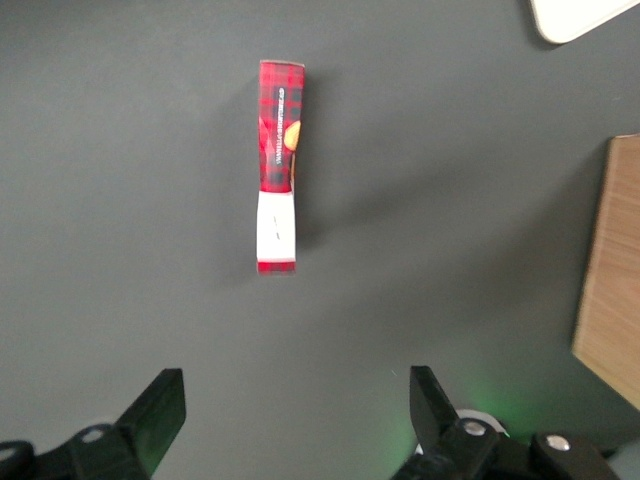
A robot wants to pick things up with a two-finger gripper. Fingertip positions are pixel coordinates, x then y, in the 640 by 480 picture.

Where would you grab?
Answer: [[250, 172], [302, 174]]

